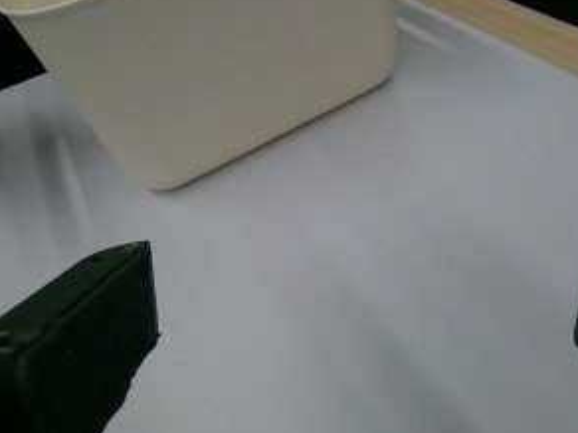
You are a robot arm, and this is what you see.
Relative to the camera, the spot at pixel (200,145) is deeper than the spot at pixel (99,271) by 24.0 cm.
From the viewpoint of this photo, the spot at pixel (230,422) is 22.1 cm away.
Between the spot at pixel (489,350) and the spot at pixel (551,74), the one lying at greater depth is the spot at pixel (551,74).
From the spot at pixel (161,313) to the spot at pixel (551,74) it is 35.3 cm.
